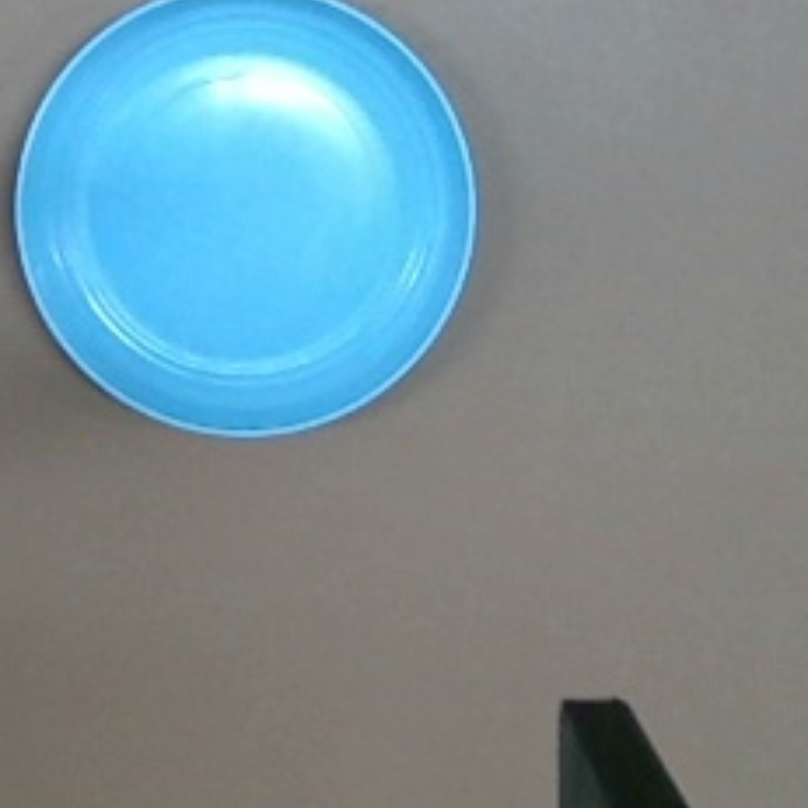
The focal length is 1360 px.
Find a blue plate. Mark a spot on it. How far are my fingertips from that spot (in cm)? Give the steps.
Where the fingertips would meet: at (162, 722), depth ≈ 16.4 cm
Blue plate: at (250, 197), depth ≈ 59.8 cm
Ahead = object depth − fingertip depth = 59.8 − 16.4 = 43.4 cm
Right of the fingertips ≈ 1.0 cm
Down from the fingertips ≈ -7.4 cm
Distance = √(ahead² + right² + down²) = √(43.4² + 1.0² + (-7.4)²) = 44.0 cm
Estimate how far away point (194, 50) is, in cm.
58.4
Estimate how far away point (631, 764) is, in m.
0.129
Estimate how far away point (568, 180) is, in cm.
60.5
